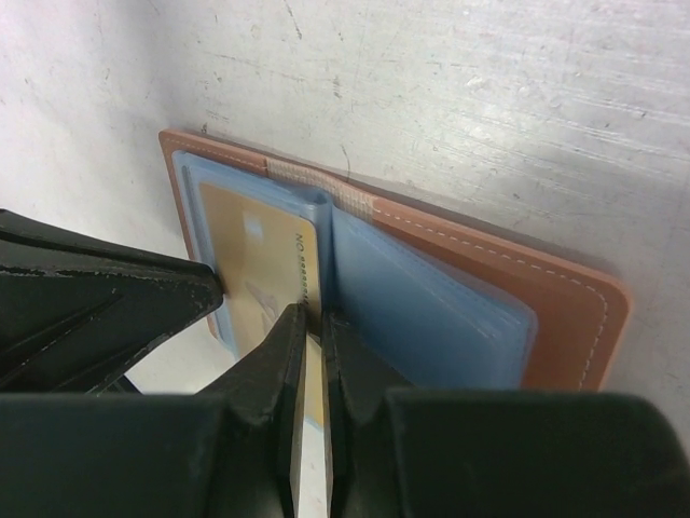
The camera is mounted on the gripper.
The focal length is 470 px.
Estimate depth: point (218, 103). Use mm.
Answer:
It's 152 mm away.
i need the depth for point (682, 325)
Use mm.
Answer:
Maybe 88 mm.
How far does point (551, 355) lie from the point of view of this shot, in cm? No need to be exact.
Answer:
Roughly 10 cm.
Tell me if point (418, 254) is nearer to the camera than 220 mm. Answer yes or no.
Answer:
Yes.
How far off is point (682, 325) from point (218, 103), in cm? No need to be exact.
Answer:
That's roughly 14 cm.
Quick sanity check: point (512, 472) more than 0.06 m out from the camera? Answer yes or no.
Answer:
No.
